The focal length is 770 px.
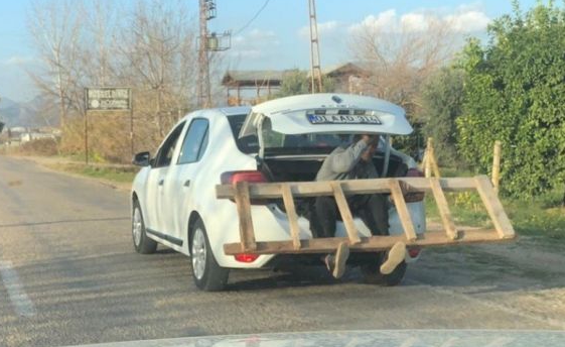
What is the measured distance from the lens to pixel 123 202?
61.3 ft

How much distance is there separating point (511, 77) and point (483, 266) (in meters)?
5.54

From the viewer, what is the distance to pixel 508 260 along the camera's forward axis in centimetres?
948

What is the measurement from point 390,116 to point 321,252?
1530 mm

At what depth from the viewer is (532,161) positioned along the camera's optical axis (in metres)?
13.4

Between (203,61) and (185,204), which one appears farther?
(203,61)

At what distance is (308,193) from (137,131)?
26.0m

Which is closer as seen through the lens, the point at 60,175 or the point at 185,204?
the point at 185,204

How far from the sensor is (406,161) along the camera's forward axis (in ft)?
25.3

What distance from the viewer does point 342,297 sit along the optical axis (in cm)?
733

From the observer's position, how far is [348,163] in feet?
23.3

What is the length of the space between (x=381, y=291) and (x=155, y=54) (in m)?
23.0

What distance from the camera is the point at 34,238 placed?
11.7 metres

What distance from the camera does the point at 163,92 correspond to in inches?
1154

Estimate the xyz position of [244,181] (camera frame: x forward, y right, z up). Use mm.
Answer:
(6736, -333, -66)

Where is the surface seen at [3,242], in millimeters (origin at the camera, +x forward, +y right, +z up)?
(11281, -4062, -1004)

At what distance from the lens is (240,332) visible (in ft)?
19.5

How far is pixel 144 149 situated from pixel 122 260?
21946 millimetres

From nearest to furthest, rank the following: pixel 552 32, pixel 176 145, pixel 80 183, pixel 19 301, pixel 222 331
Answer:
pixel 222 331 → pixel 19 301 → pixel 176 145 → pixel 552 32 → pixel 80 183

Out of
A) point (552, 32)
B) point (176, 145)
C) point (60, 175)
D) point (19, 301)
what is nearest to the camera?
point (19, 301)

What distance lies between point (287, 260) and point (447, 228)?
1424 millimetres

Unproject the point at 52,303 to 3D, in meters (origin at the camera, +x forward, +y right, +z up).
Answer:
(7.12, -2.11, -1.19)

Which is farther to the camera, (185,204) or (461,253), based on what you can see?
(461,253)
